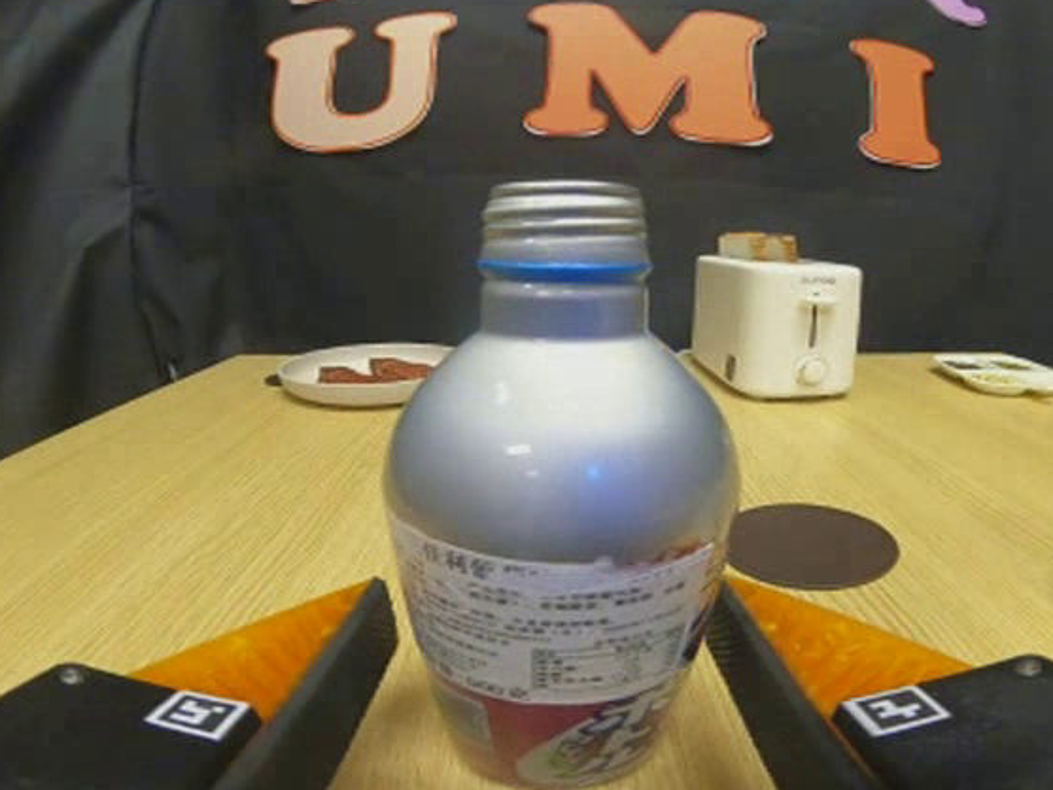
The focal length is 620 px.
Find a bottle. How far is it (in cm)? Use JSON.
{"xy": [564, 450], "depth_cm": 9.9}
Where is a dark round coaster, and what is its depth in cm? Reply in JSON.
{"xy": [798, 545], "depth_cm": 26.6}
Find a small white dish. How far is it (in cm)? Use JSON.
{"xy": [337, 394], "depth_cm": 51.2}
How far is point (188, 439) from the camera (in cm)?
43.1
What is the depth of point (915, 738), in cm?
6.1
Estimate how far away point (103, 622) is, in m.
0.193
